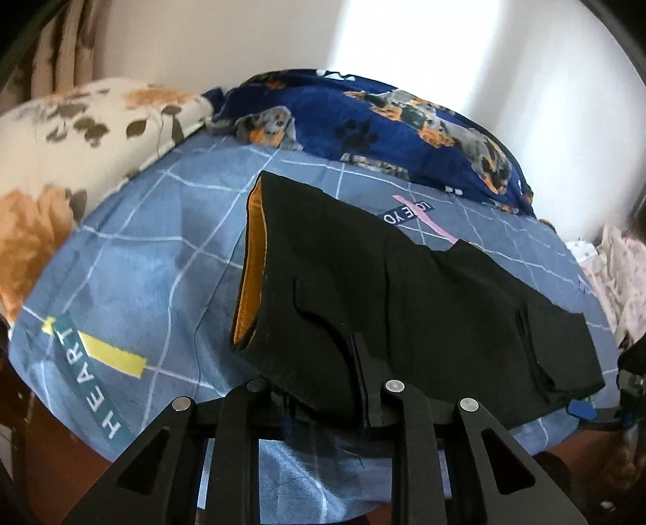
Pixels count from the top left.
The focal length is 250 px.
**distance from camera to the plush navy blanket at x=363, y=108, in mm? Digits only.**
396

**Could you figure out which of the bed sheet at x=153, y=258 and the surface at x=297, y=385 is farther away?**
bed sheet at x=153, y=258

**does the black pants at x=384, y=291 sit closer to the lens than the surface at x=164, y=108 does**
Yes

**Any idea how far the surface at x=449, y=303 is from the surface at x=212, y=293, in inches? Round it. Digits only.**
8

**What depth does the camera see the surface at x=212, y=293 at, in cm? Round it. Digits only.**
19

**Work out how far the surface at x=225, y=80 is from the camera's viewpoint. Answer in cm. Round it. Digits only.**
46

